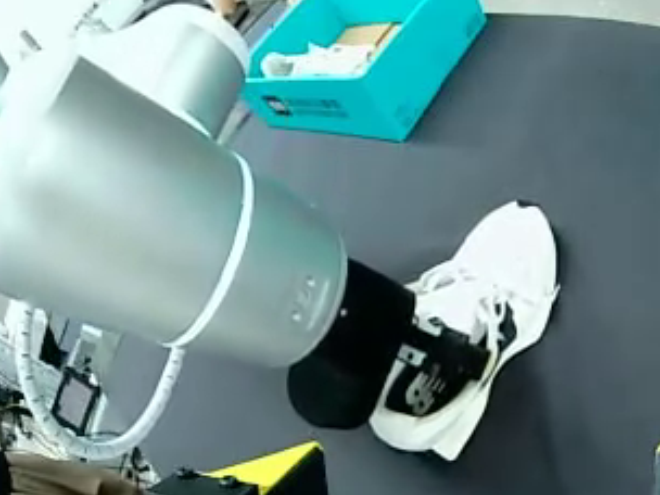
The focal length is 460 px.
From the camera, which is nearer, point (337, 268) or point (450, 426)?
point (337, 268)

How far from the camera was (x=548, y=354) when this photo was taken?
409 mm

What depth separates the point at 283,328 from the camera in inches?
8.71

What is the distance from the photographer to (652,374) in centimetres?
33.6

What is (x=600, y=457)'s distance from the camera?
333 mm

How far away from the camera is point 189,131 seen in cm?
18.8

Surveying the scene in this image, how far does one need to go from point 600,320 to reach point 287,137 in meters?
0.653

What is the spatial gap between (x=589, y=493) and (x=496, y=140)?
1.490ft

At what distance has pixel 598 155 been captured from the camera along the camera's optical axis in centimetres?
47.5

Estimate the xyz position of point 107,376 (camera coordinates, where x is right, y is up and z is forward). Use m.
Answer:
(-0.523, -0.260, 0.916)

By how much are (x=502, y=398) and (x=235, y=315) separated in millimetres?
326

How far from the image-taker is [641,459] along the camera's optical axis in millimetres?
308

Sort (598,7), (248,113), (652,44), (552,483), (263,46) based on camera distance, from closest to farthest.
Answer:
1. (552,483)
2. (652,44)
3. (263,46)
4. (248,113)
5. (598,7)

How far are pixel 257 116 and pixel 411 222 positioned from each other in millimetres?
547

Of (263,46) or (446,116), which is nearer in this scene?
(446,116)

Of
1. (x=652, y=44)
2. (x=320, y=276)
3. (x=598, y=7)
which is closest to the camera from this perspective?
(x=320, y=276)

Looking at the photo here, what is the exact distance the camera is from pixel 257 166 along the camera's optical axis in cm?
87.9

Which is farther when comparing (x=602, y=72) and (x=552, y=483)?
(x=602, y=72)

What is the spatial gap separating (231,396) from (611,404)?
1.685 feet

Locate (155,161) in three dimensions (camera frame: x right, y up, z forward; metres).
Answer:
(-0.069, 0.032, 0.165)

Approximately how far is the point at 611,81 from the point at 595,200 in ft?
0.681

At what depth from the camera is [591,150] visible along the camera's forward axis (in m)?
0.484

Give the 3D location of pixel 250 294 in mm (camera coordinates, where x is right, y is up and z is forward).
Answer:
(-36, -20, 202)
